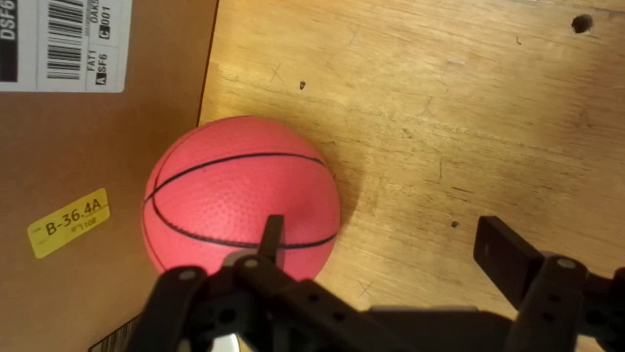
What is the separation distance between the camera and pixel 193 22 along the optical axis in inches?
9.94

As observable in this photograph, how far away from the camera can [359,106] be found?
0.816ft

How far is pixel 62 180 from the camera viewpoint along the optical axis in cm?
20.0

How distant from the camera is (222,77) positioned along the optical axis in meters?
0.285

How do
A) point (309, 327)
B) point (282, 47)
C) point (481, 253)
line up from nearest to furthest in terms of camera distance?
point (309, 327) < point (481, 253) < point (282, 47)

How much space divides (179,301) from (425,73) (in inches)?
7.79

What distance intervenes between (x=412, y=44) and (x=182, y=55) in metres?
0.158

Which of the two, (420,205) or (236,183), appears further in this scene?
(420,205)

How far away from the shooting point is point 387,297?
0.268 meters

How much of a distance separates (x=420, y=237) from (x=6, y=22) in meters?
0.251

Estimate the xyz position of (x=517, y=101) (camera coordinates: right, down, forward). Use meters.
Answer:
(0.121, -0.046, 0.213)

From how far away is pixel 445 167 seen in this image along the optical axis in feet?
0.772

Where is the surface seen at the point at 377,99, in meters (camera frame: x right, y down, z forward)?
(0.043, -0.053, 0.243)

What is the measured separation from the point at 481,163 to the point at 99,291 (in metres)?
0.279

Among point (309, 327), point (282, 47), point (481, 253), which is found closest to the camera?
point (309, 327)

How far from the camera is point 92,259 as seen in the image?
241 mm

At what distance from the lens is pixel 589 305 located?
0.367ft

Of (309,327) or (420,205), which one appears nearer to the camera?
(309,327)

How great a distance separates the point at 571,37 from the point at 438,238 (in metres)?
0.140

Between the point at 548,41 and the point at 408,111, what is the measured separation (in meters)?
0.085

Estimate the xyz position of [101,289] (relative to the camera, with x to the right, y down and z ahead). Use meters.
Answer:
(-0.154, 0.081, 0.260)

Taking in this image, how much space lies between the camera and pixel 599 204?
208 mm

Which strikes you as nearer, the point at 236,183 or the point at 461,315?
the point at 461,315
